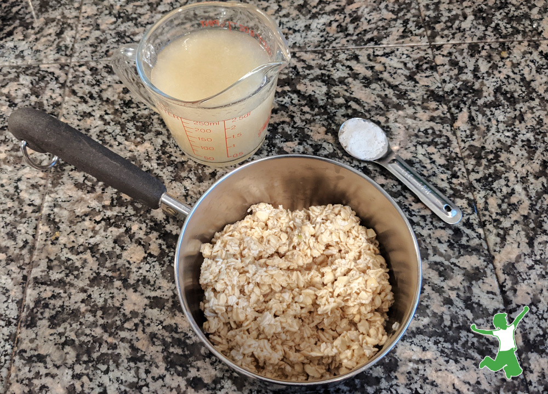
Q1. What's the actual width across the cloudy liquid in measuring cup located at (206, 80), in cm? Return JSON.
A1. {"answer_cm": 8.2}

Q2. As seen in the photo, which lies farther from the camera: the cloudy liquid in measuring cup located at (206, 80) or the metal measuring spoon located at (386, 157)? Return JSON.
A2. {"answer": "metal measuring spoon"}

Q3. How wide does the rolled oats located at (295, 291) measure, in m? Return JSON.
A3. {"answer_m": 0.127}

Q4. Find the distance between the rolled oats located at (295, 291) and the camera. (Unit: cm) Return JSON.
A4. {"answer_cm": 33.4}

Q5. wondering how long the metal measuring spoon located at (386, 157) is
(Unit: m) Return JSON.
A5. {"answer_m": 0.121}

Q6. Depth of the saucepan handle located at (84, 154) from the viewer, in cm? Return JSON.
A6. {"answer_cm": 32.9}

